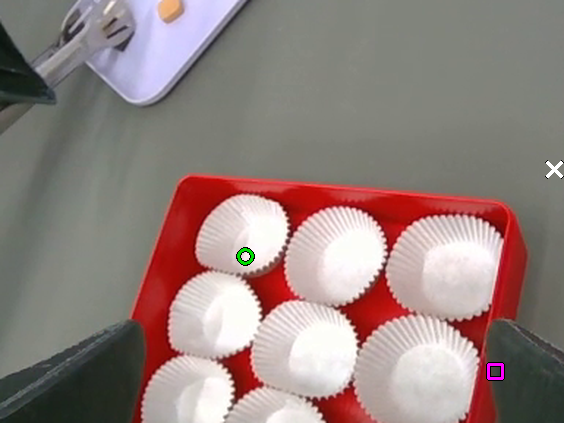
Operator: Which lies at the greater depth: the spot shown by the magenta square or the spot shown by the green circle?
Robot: The spot shown by the green circle.
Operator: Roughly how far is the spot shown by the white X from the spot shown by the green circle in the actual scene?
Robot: 226 millimeters.
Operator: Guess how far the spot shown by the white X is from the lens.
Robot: 369 millimeters.
